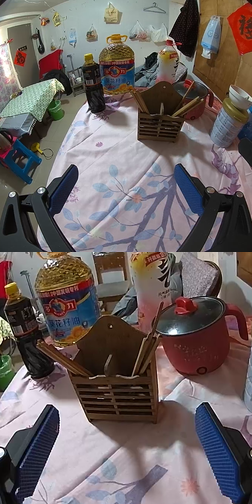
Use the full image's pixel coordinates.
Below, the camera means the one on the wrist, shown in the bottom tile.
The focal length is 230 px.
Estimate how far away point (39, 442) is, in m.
0.104
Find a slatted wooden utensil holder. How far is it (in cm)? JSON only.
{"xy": [118, 387], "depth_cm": 38.8}
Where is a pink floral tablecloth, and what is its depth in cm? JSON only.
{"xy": [120, 482], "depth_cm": 32.4}
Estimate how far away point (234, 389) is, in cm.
44.7
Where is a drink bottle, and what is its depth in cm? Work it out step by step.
Location: (151, 277)
Endpoints: (133, 282), (169, 277)
Size in the image = √((169 - 133)² + (282 - 277)²) = 36 px
Physical size ≈ 9.4 cm
Depth = focal length × physical size / size in the image = 230 × 9.4 / 36 = 60.1 cm
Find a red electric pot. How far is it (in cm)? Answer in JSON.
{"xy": [196, 337], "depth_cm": 43.6}
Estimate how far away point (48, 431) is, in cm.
11.8
